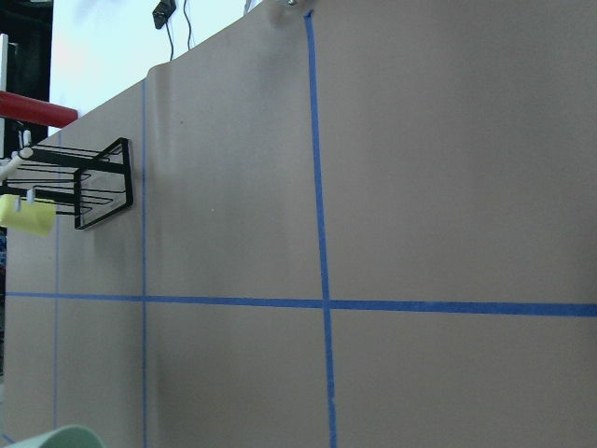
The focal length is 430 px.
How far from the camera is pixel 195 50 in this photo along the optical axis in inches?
29.27

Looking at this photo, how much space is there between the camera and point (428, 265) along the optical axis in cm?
43.6

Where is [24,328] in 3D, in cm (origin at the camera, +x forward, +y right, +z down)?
(109.5, -70.0, 27.0)

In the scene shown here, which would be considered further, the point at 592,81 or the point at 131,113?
the point at 131,113

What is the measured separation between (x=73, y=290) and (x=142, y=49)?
582 mm

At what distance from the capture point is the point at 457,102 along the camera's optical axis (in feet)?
1.358

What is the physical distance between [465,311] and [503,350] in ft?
0.151

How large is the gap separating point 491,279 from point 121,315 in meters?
0.663

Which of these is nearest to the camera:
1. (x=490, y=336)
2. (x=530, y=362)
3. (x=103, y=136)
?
(x=530, y=362)

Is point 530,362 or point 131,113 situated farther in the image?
point 131,113

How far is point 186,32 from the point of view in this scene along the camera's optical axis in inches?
37.50

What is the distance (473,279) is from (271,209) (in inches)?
11.19

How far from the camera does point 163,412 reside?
699mm

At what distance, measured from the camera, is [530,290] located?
364 millimetres

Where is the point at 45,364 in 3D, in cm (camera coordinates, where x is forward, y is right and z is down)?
(99.3, -58.7, 32.9)

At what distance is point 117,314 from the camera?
814 mm

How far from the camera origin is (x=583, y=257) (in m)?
0.335

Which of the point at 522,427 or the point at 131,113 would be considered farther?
the point at 131,113

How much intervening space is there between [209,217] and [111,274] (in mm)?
292

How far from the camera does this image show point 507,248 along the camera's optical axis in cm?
37.8

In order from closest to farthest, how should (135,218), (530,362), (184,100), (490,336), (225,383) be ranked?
(530,362), (490,336), (225,383), (184,100), (135,218)

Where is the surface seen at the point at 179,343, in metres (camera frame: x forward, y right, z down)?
(0.689, -0.191, 0.193)

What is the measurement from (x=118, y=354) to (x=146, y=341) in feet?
0.303
